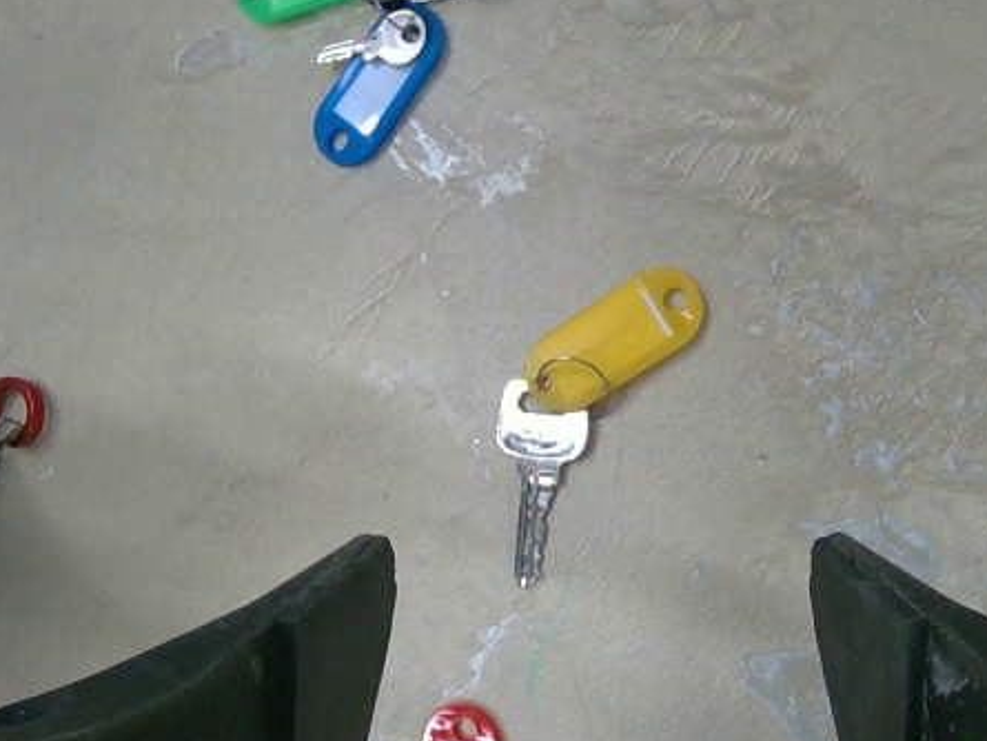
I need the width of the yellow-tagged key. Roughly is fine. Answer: Probably around 21 mm.
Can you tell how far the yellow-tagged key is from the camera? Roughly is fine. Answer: I'd estimate 218 mm.
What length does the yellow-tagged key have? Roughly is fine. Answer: Roughly 49 mm.
